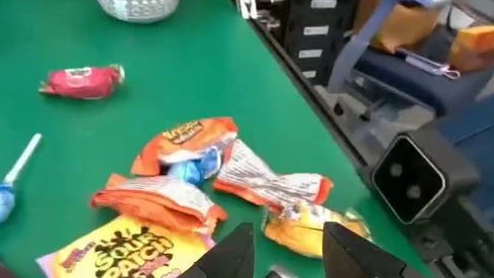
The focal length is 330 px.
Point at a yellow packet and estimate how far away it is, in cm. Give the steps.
Location: (292, 227)
Edges: (311, 257), (320, 205)
Span in the image = sqrt((320 - 311)^2 + (257 - 205)^2) = 53 px
Physical span ≈ 3.0 cm
Depth = focal length * physical span / span in the image = 330 * 3.0 / 53 = 18.7 cm
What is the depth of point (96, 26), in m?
0.355
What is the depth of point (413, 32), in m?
0.981
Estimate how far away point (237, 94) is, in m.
0.293
